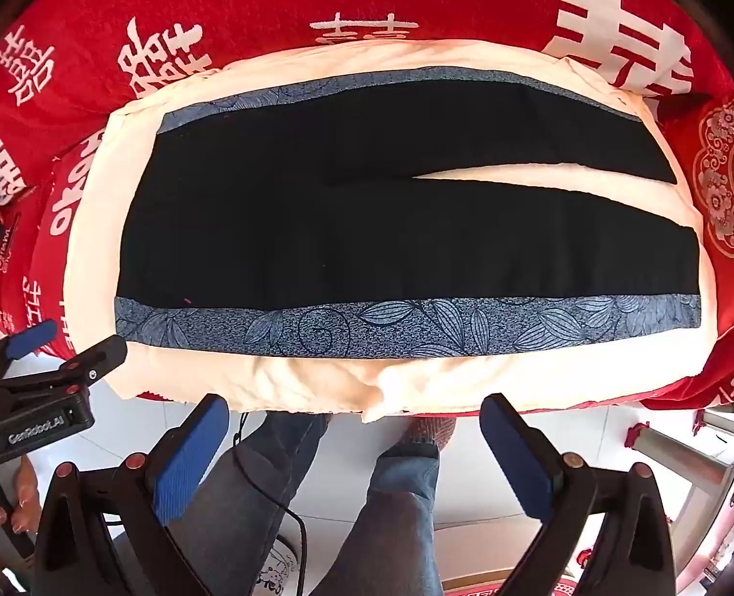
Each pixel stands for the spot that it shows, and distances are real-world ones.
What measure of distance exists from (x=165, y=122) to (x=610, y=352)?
697 mm

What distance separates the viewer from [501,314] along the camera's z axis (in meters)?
0.265

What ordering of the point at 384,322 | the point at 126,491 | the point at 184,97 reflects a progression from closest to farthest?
the point at 126,491
the point at 384,322
the point at 184,97

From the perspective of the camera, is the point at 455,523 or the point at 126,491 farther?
the point at 455,523

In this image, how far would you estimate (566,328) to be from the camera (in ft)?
0.859

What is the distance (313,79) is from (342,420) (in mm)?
724

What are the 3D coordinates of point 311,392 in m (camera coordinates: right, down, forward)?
(-0.059, 0.101, 0.306)

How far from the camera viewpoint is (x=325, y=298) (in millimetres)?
278

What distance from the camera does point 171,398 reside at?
1.120 ft

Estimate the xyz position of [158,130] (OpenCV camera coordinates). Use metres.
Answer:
(-0.326, -0.274, 0.335)

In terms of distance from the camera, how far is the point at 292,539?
26.20 inches

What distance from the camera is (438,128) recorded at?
0.943 feet

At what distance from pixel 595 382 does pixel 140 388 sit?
62.9 cm

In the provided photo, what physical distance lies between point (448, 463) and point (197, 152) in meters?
0.834

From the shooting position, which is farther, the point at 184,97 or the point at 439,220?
the point at 184,97

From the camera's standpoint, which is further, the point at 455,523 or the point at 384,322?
the point at 455,523

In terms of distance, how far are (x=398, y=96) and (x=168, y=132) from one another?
33.9cm

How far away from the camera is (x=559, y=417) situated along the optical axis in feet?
2.207

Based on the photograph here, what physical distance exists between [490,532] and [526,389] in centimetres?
66.8

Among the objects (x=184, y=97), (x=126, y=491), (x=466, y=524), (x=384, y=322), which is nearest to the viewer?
(x=126, y=491)

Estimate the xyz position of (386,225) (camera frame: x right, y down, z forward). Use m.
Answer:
(0.018, -0.068, 0.276)

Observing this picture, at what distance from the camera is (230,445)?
71.8 cm

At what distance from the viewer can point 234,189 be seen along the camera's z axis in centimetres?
30.3
